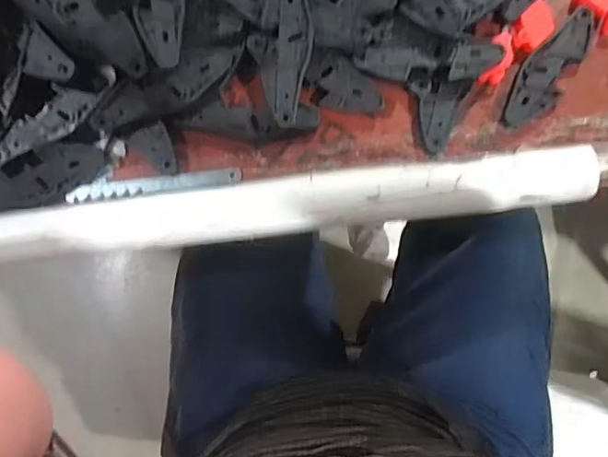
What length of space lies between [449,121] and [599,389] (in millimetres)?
486

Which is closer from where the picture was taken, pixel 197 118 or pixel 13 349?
pixel 197 118

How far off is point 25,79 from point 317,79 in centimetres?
23.9

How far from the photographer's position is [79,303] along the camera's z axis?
1.142m

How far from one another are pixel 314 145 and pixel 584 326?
920 mm

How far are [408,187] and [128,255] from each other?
0.864 m

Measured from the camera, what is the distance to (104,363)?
1139mm

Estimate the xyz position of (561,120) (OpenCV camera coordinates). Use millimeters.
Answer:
(225, -95, 465)

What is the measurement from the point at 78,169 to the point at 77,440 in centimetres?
84.9

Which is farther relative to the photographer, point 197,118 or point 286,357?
point 286,357

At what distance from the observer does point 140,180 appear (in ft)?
1.493

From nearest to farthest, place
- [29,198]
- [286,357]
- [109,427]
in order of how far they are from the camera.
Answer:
[29,198], [286,357], [109,427]

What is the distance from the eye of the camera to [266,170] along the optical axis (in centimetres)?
46.4

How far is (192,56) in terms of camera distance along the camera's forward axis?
0.449m

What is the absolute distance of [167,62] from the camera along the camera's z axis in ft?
1.401

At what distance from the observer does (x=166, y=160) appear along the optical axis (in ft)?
1.482

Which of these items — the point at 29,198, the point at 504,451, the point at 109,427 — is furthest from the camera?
the point at 109,427

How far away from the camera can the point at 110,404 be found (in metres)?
1.124

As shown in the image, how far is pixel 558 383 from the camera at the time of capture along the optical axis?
71.7cm

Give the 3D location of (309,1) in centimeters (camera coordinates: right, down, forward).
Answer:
(0.4, -18.6, 43.6)

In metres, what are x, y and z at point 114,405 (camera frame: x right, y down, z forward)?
(-0.399, 0.374, 1.122)

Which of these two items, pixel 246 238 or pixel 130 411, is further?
pixel 130 411

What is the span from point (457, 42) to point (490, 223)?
201 mm
